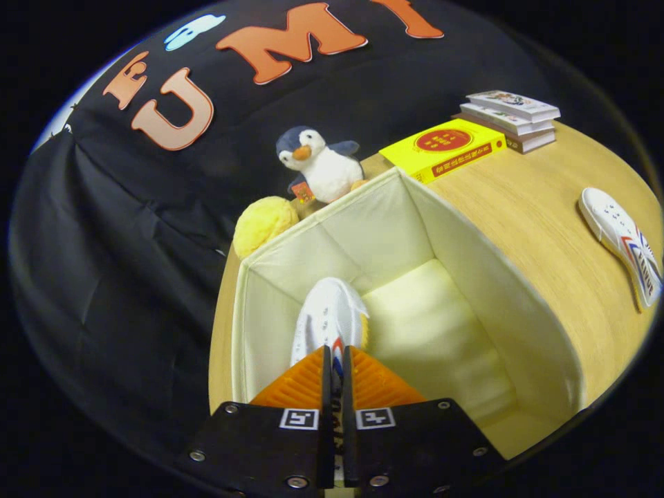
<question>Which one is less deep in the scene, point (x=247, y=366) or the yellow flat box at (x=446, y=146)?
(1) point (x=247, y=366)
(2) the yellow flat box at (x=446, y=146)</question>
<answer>1</answer>
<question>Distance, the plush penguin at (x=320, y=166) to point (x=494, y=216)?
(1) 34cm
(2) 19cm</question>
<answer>1</answer>
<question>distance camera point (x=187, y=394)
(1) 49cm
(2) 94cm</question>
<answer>1</answer>
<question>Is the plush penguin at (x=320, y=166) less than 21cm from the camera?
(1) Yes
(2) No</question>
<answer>2</answer>
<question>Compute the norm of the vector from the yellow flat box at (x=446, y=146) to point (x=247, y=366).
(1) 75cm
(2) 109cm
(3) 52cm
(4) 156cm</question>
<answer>3</answer>
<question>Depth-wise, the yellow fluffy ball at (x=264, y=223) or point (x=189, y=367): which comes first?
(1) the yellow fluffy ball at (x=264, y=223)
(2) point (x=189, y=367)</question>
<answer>1</answer>
